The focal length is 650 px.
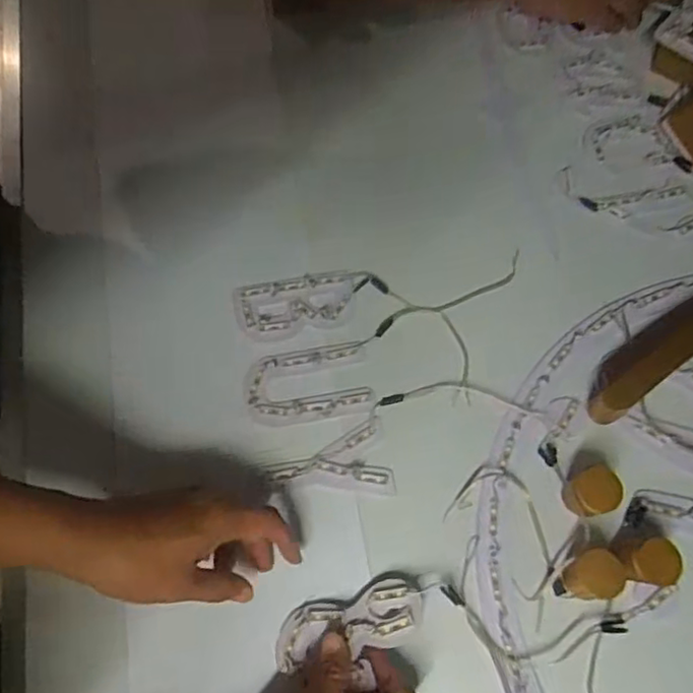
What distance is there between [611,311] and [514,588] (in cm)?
25.3

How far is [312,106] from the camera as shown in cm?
69.1

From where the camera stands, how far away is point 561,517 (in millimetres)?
508

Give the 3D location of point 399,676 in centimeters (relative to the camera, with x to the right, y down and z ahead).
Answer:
(3.9, 24.1, 47.4)

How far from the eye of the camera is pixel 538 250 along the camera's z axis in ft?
1.948

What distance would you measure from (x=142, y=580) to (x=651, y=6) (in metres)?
0.695

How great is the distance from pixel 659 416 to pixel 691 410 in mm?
27

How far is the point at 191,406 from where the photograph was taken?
0.548m

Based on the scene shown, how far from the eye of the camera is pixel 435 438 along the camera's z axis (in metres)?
0.539

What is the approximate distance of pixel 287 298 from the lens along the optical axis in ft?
1.931

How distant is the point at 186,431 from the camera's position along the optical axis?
53.8cm

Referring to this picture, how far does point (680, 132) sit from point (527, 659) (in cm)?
49.8

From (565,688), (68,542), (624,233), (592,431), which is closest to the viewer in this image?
(68,542)

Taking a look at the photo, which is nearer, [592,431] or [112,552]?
[112,552]

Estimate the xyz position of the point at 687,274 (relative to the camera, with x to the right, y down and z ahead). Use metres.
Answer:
(0.307, -0.064, 0.583)

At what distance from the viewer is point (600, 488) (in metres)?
0.511

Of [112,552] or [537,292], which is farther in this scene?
[537,292]

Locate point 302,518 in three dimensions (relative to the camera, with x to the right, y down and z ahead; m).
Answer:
(-0.036, 0.139, 0.522)

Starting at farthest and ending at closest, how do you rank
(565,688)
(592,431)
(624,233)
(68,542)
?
(624,233) → (592,431) → (565,688) → (68,542)

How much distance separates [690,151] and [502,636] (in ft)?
1.558

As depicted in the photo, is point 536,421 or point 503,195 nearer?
point 536,421

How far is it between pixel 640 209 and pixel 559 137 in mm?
107

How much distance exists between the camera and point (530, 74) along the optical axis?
2.183ft
